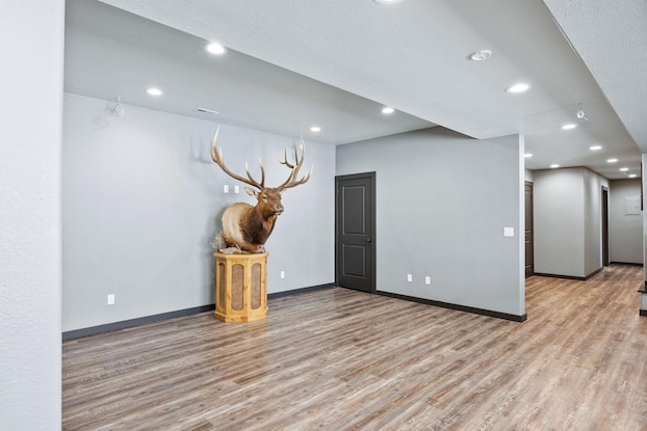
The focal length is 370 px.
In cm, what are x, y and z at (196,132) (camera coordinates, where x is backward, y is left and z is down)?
(-494, 173, -113)

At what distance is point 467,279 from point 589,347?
1619mm

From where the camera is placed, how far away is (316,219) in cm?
648

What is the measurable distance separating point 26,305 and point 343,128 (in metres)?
4.88

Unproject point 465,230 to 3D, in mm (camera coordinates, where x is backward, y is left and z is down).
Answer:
(-5235, -2024, 208)

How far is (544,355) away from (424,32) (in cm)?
319

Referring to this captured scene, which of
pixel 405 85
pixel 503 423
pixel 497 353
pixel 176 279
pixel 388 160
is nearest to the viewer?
pixel 503 423

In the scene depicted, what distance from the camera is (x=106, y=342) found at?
3.80 m

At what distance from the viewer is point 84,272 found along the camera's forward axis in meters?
4.04

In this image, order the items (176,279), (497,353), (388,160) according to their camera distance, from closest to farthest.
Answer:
(497,353), (176,279), (388,160)

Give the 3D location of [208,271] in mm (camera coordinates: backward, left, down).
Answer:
(-5025, 1585, 774)

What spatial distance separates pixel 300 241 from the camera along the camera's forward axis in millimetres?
6197

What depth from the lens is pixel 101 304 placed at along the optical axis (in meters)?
4.14

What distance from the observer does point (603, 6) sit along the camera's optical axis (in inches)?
67.6

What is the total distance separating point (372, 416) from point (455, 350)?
1.56 meters

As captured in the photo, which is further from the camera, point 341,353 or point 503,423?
point 341,353

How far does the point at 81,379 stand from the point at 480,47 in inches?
153

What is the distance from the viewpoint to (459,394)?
2.75 metres

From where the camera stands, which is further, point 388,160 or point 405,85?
point 388,160

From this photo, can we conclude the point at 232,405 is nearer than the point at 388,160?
Yes

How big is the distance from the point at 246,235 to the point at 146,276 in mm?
1306

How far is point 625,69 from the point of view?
241 centimetres

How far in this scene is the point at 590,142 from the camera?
5.58 meters
